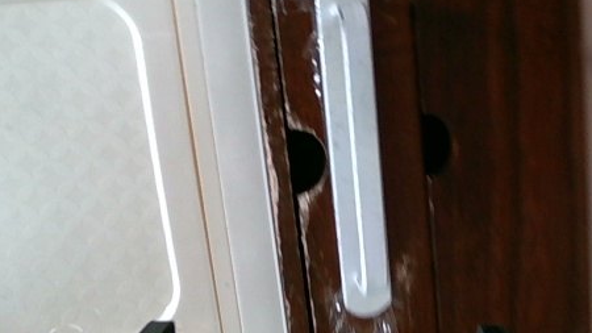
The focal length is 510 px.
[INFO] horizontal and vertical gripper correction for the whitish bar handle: Right by 9 millimeters, up by 29 millimeters
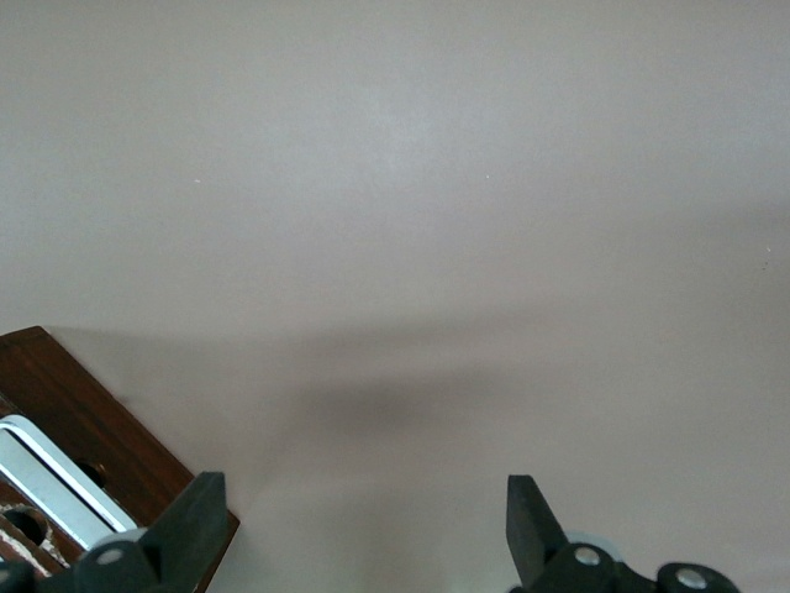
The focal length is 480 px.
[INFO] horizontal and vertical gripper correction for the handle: Left by 309 millimeters, down by 159 millimeters
